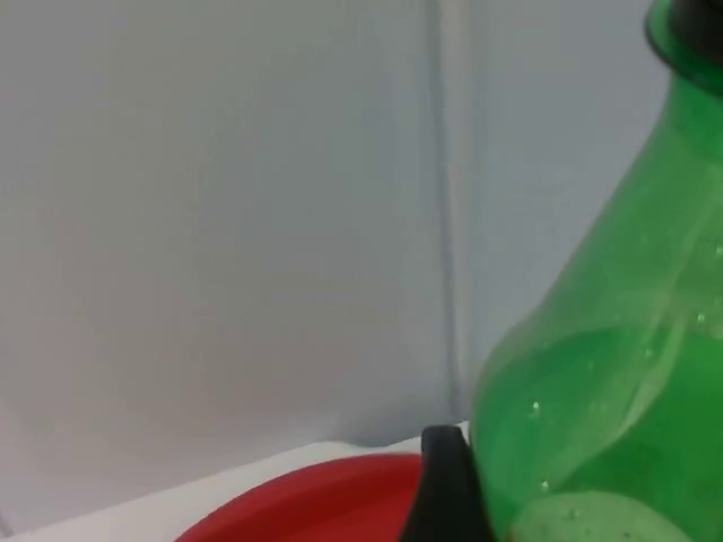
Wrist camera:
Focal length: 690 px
camera range to the surface at (x=499, y=248) (mm): 568
camera range to the surface at (x=329, y=54) (mm): 435
camera range to the surface at (x=491, y=204) (mm): 541
camera range to the surface at (x=271, y=471) (mm): 593
camera range to the surface at (x=479, y=58) (mm): 471
camera range to the surface at (x=223, y=448) (mm): 582
estimated 3D distance, the surface at (x=491, y=204) to the surface at (x=229, y=155) (mm): 209
